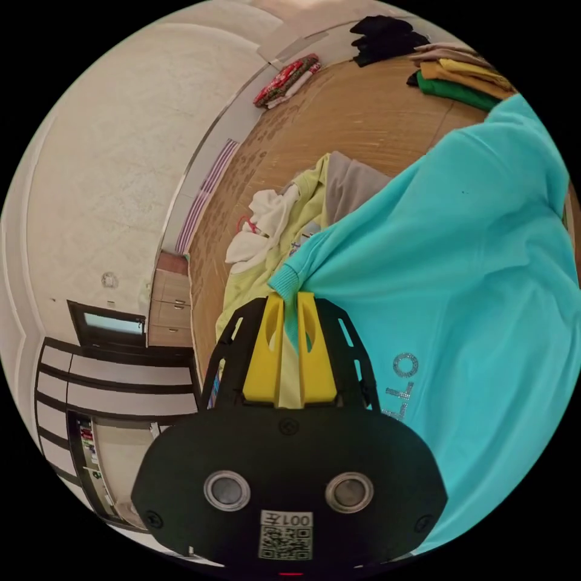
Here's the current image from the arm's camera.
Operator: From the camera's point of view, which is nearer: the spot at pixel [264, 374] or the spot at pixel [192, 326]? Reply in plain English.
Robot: Looking at the spot at pixel [264, 374] and the spot at pixel [192, 326], the camera sits closer to the spot at pixel [264, 374].
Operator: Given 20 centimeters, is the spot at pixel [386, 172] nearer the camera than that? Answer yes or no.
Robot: No
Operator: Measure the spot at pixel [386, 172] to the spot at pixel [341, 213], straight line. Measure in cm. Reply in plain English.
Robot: The Euclidean distance from the spot at pixel [386, 172] to the spot at pixel [341, 213] measures 14.6 centimeters.
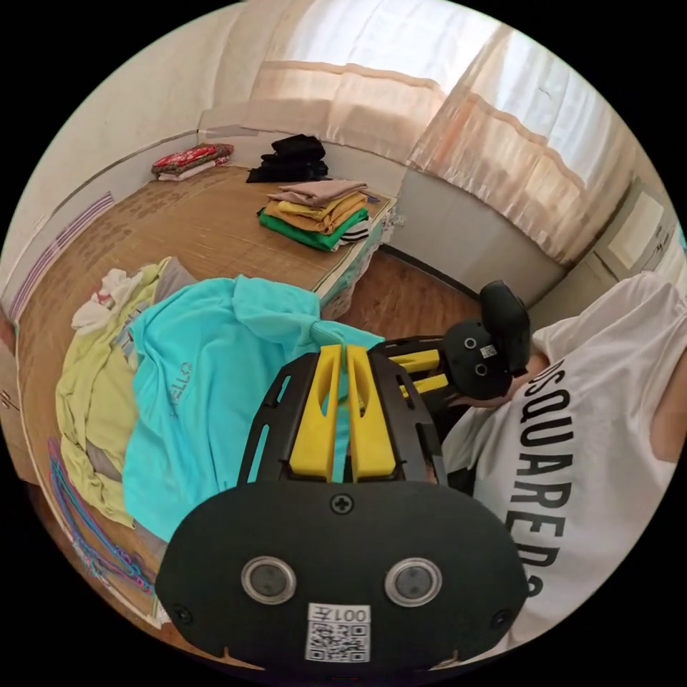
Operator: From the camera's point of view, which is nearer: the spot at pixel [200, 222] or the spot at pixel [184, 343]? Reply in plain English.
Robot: Looking at the spot at pixel [200, 222] and the spot at pixel [184, 343], the camera sits closer to the spot at pixel [184, 343].
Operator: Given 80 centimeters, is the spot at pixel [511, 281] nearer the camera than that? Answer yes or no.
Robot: No
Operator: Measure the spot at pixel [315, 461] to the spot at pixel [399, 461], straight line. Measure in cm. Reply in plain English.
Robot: The Euclidean distance from the spot at pixel [315, 461] to the spot at pixel [399, 461] measures 2.9 centimeters.
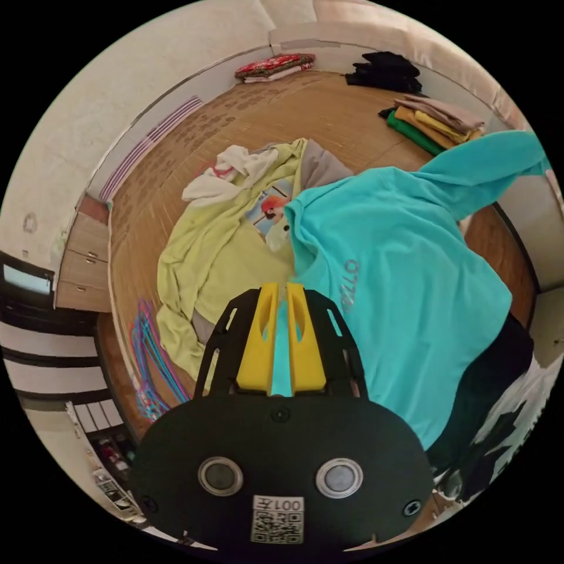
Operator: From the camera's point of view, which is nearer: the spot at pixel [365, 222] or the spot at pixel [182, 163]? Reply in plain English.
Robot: Looking at the spot at pixel [365, 222] and the spot at pixel [182, 163], the camera sits closer to the spot at pixel [365, 222].
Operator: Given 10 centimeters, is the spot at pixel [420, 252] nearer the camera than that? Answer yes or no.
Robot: No
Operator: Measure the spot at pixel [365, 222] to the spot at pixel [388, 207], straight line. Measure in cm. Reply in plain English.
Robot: The Euclidean distance from the spot at pixel [365, 222] to the spot at pixel [388, 207] measures 5.7 centimeters.
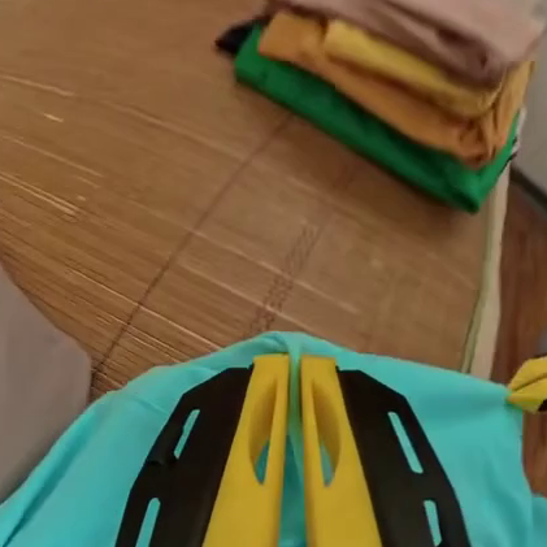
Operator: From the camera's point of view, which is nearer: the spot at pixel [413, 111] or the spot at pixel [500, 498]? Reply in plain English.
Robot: Looking at the spot at pixel [413, 111] and the spot at pixel [500, 498], the camera sits closer to the spot at pixel [500, 498].
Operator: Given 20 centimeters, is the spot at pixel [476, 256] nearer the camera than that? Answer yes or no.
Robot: No
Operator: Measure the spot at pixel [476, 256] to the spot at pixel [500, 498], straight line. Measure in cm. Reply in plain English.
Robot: The Euclidean distance from the spot at pixel [476, 256] to the spot at pixel [500, 498] measures 27.9 centimeters.
